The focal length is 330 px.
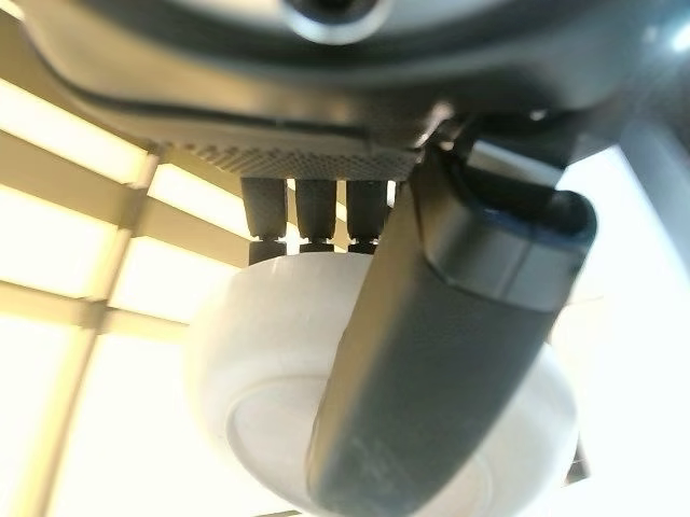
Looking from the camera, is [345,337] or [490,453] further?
[490,453]

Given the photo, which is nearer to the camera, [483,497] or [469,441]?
[469,441]

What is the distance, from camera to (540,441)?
0.137m

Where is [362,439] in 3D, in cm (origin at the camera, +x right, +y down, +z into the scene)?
(0.0, 4.1, 8.0)

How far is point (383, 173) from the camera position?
0.240 ft

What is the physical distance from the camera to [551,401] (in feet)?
0.441

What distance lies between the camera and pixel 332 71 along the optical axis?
46 mm

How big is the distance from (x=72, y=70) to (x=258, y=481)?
0.157 meters

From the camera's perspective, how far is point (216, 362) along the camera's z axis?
0.379 ft

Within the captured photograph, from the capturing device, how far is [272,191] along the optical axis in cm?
12.9

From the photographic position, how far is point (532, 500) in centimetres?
15.2

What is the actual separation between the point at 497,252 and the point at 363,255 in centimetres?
6.1

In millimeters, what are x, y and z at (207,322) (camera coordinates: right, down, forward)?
(-57, 19, 121)

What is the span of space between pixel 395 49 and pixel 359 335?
0.055 meters

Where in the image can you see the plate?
[271, 357]

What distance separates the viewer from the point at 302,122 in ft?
0.177

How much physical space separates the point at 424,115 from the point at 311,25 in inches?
0.82

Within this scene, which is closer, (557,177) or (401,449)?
(557,177)
